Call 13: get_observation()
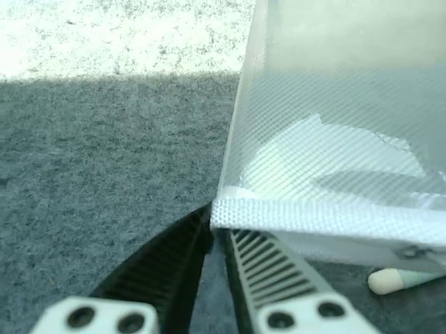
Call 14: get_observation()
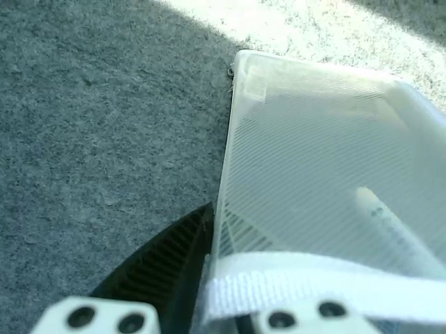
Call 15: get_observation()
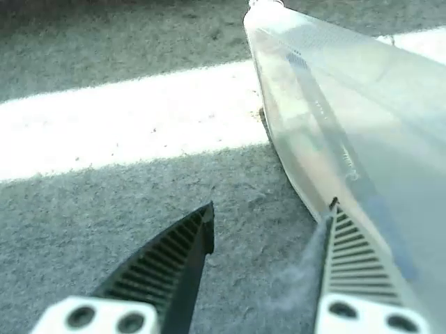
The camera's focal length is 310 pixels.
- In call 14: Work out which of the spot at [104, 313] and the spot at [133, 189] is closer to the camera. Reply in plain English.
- It's the spot at [104, 313].
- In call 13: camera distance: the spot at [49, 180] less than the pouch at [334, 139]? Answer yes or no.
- no
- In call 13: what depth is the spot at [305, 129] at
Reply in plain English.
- The depth is 15.0 centimetres.
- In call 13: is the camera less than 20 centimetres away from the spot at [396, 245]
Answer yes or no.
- yes
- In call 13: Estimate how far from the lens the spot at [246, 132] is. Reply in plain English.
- Roughly 15.2 centimetres.
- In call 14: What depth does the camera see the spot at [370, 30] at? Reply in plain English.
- Approximately 26.6 centimetres.
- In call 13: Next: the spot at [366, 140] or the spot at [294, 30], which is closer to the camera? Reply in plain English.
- The spot at [366, 140] is closer.
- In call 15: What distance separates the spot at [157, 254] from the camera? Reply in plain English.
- About 10.2 centimetres from the camera.
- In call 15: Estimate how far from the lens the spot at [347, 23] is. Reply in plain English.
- About 30.4 centimetres from the camera.
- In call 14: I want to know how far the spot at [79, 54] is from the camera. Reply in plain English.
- Around 24.1 centimetres.
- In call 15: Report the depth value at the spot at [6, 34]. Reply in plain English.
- Close to 28.9 centimetres.
